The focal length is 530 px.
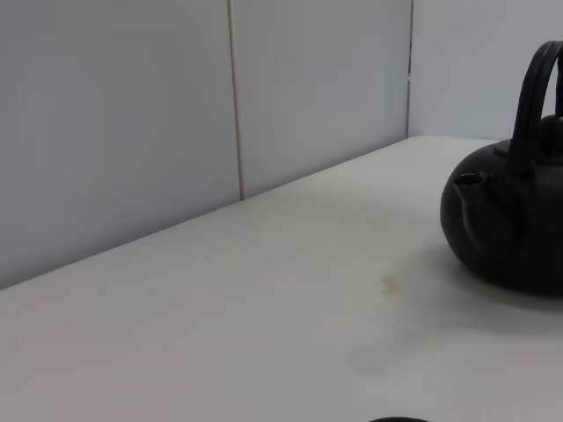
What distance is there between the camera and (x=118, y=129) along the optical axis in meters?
0.46

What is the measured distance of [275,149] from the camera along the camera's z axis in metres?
0.62

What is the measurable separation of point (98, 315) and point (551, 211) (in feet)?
0.95

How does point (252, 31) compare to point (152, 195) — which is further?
point (252, 31)

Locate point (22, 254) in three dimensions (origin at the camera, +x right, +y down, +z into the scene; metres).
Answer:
(-0.194, 0.032, 0.416)

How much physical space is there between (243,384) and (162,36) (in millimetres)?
324

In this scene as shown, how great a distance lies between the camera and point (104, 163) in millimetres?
454

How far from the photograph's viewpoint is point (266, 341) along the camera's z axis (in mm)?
315

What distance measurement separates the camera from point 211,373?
0.29 meters

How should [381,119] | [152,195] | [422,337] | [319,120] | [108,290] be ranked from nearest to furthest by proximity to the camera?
[422,337] < [108,290] < [152,195] < [319,120] < [381,119]

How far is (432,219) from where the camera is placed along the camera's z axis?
19.51 inches

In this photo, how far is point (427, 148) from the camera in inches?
30.55

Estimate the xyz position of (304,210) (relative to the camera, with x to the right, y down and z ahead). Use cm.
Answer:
(3.0, -0.3, 54.3)

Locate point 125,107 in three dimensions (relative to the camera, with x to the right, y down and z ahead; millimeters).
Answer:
(-128, -90, 459)

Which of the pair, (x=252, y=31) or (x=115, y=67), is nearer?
(x=115, y=67)

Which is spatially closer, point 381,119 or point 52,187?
point 52,187

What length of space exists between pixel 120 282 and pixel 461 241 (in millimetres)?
246

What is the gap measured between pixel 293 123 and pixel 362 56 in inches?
6.56

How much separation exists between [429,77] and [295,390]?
0.66m

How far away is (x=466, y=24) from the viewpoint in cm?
76.6

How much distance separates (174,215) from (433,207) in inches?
9.99

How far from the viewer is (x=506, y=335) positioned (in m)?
0.31

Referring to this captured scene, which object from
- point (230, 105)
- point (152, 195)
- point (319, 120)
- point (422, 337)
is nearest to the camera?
point (422, 337)
